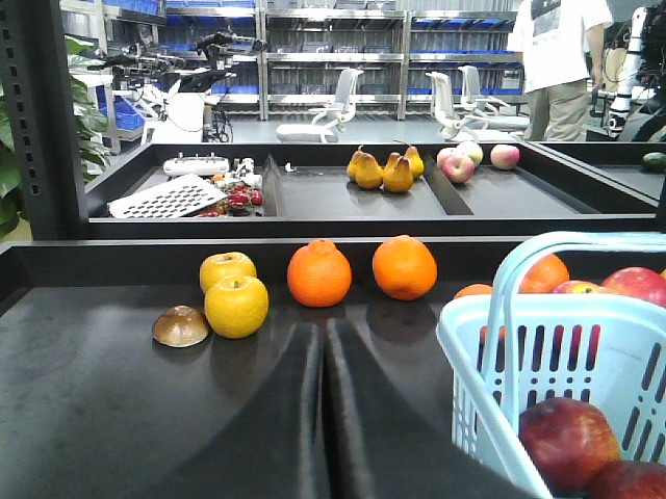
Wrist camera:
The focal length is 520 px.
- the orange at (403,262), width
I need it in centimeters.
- ~9 cm
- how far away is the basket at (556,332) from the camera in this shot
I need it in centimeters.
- ~45 cm
